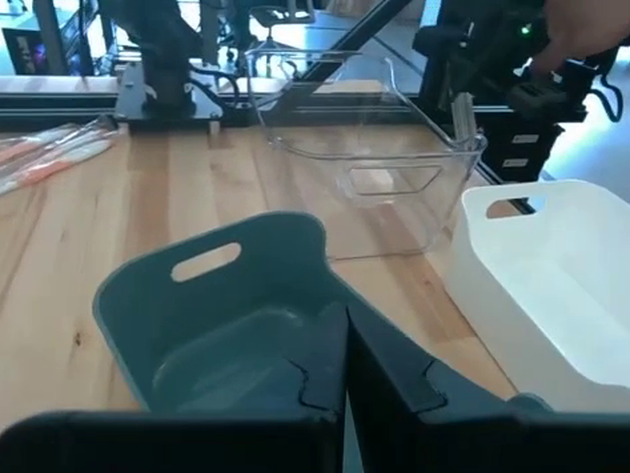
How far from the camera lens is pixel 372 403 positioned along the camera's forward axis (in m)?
0.078

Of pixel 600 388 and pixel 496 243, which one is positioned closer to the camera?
pixel 600 388

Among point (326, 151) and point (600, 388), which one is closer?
point (600, 388)

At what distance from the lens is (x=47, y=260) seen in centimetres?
33.8

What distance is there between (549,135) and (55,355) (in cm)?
71.9

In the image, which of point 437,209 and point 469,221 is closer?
point 469,221

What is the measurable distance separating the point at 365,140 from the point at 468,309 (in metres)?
0.311

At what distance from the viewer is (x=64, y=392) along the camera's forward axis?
0.254 metres

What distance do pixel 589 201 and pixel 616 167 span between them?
273.5 centimetres

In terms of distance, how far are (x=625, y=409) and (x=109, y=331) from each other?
0.833ft

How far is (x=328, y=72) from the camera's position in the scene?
21.79 inches

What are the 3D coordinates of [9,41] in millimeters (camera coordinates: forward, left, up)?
(2080, 1489, 951)

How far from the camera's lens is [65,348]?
0.278m

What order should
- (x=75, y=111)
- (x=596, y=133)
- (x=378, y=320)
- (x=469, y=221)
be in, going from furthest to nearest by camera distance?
(x=596, y=133) > (x=75, y=111) > (x=469, y=221) > (x=378, y=320)

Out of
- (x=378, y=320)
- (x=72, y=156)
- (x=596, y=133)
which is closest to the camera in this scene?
(x=378, y=320)

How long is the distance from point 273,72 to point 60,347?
41.0cm

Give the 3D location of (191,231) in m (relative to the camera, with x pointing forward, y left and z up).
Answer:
(0.386, 0.111, 0.005)

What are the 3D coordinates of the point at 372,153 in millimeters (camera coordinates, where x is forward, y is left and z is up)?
(544, -72, 104)

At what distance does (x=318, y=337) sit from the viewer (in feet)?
0.271

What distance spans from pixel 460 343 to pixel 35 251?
1.119 feet

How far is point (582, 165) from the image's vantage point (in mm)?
2539

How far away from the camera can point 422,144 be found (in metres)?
0.581

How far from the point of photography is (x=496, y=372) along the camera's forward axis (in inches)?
11.71
